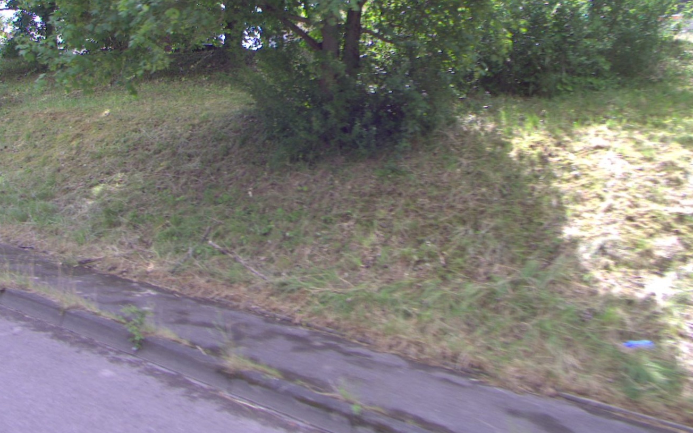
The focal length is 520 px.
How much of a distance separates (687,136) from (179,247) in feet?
23.5

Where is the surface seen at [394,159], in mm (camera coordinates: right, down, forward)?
(724, -845, 8127)

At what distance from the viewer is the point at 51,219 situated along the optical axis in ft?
27.0

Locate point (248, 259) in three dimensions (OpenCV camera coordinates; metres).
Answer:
(-1.29, 0.54, 6.79)

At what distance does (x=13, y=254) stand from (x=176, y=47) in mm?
3585

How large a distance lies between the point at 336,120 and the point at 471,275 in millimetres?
3274

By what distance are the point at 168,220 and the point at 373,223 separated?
3.19m

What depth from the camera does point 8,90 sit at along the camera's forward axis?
17.5 m

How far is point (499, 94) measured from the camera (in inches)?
443

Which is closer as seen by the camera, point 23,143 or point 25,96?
point 23,143

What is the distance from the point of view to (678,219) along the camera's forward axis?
6192 mm

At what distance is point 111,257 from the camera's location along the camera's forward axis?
22.5 ft

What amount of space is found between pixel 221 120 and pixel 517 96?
20.2 ft

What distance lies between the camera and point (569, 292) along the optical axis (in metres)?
5.62

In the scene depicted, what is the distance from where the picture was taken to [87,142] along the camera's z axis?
10923mm

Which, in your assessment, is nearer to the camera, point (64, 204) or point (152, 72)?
point (152, 72)

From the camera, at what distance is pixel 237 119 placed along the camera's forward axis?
11.0 m

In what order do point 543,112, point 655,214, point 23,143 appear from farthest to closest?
point 23,143 > point 543,112 > point 655,214

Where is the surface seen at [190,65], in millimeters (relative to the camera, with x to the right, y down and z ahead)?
(-5669, -5279, 18379)

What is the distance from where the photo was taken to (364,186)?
791cm

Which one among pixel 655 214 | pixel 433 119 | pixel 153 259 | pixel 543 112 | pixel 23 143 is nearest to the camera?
pixel 655 214

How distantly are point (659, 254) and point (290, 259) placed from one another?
4.02 meters

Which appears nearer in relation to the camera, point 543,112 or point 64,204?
point 64,204
